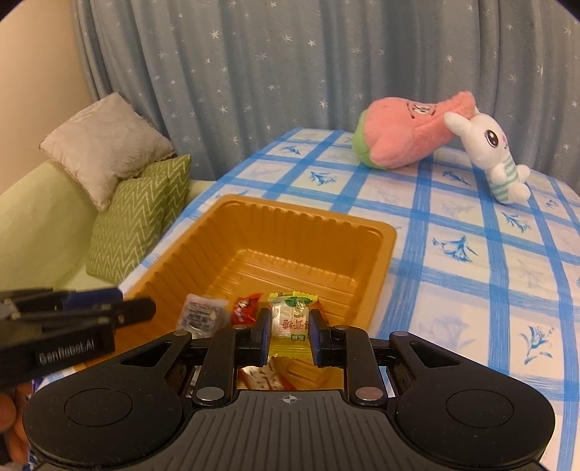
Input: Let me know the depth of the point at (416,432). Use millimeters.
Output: 41 mm
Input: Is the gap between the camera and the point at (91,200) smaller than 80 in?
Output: yes
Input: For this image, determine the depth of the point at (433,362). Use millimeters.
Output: 72 mm
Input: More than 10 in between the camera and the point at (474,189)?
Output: yes
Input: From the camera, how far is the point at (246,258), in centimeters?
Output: 34.2 cm
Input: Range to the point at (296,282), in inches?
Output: 12.0 in
